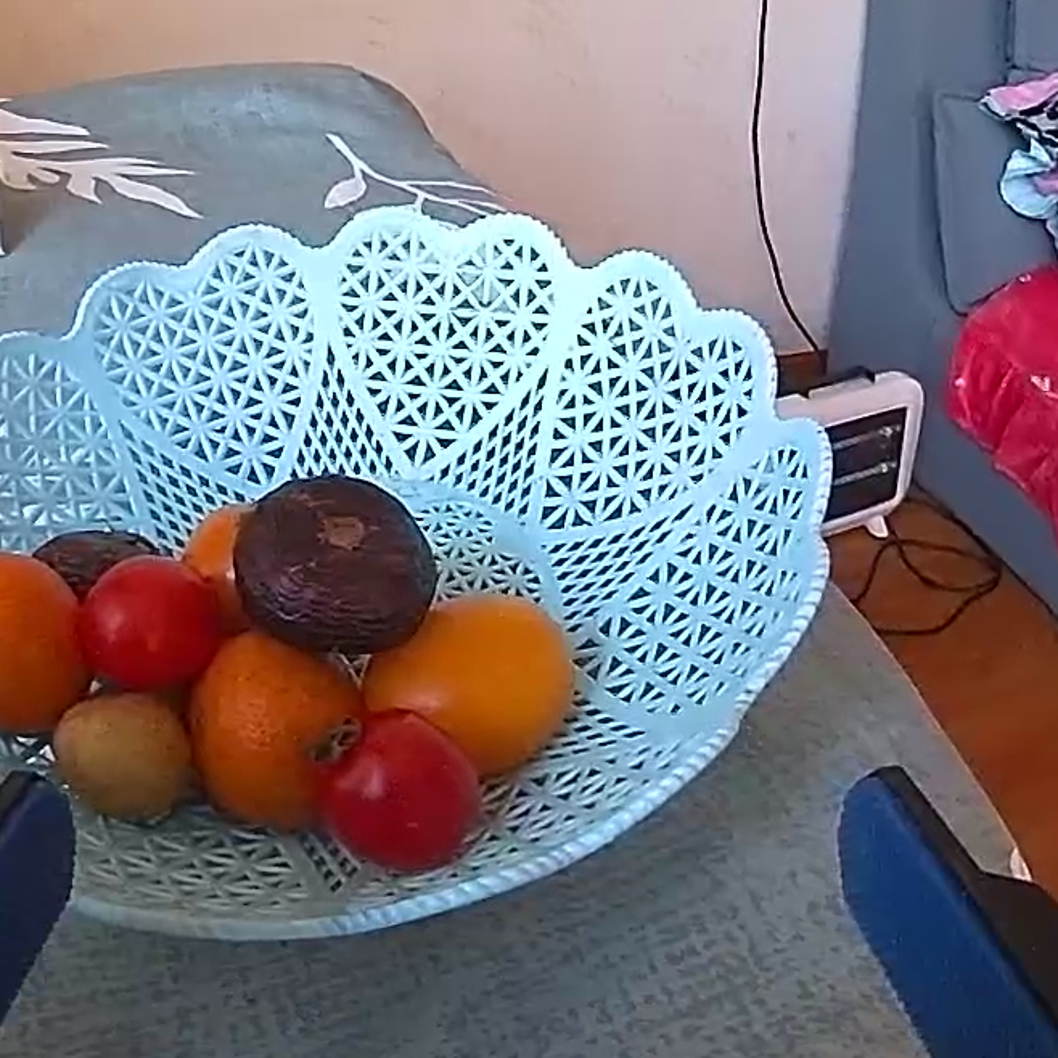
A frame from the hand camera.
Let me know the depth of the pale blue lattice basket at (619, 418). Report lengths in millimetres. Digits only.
253
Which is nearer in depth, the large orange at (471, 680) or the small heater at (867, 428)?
large orange
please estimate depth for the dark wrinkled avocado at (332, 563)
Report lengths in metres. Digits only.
0.18
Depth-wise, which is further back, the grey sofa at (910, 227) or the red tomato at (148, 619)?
grey sofa
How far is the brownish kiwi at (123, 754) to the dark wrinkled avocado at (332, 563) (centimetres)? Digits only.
5
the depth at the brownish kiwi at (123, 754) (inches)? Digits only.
7
